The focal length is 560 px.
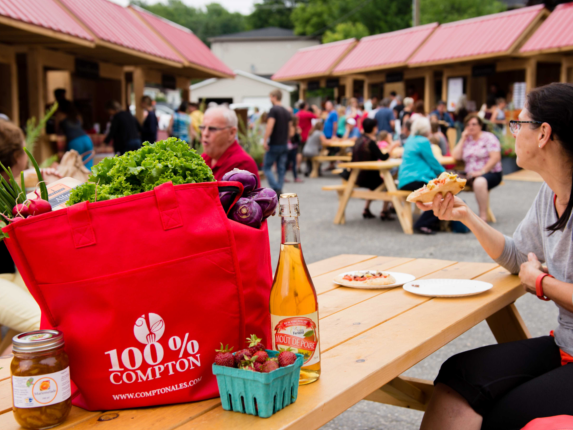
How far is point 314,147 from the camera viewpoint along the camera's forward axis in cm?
1461

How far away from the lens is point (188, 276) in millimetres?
1134

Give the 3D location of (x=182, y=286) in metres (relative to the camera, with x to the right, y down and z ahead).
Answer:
(-0.21, 0.14, 1.13)

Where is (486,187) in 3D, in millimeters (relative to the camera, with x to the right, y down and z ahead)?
(2834, -385, 7802)

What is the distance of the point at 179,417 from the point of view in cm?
113

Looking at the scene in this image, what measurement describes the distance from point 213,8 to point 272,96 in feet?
231

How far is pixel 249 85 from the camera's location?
40070mm

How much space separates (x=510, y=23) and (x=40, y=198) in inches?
654

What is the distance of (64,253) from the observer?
43.0 inches

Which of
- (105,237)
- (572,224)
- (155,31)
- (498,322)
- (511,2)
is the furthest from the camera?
(511,2)

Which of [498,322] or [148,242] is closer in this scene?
[148,242]

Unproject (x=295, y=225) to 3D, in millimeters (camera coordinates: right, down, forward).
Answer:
(21, 23, 1242)

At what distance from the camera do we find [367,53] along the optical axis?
19457mm

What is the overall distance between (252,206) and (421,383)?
1.40m

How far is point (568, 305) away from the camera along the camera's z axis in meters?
1.80

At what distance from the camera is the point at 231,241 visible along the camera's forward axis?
1174mm

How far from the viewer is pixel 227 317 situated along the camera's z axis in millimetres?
1189

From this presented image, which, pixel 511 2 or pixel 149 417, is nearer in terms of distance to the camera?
pixel 149 417

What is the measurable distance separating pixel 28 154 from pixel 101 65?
1199 centimetres

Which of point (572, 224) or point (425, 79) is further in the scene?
point (425, 79)

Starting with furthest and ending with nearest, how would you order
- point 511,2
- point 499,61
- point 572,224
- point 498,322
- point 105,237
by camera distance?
point 511,2 → point 499,61 → point 498,322 → point 572,224 → point 105,237

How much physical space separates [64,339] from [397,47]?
18.5 metres

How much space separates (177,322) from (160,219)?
0.21m
